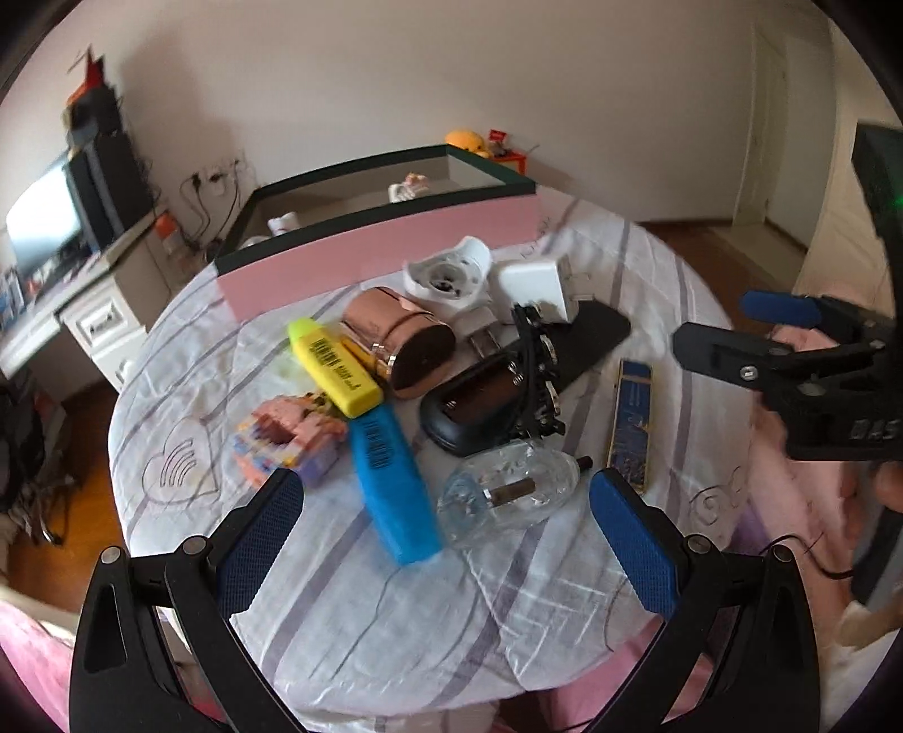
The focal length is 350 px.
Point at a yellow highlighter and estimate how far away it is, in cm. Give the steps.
Position in the image: (337, 372)
Opposite edges: (315, 381), (348, 351)
Size in pixels = sqrt((348 - 315)^2 + (381 - 351)^2) = 45 px
Actual size: about 2.4 cm
Depth = focal length * actual size / size in pixels = 350 * 2.4 / 45 = 18.7 cm
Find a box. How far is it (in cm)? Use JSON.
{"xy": [353, 238], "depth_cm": 24.9}
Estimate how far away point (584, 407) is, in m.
0.170
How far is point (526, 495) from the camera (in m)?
0.127
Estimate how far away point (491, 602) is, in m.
0.110
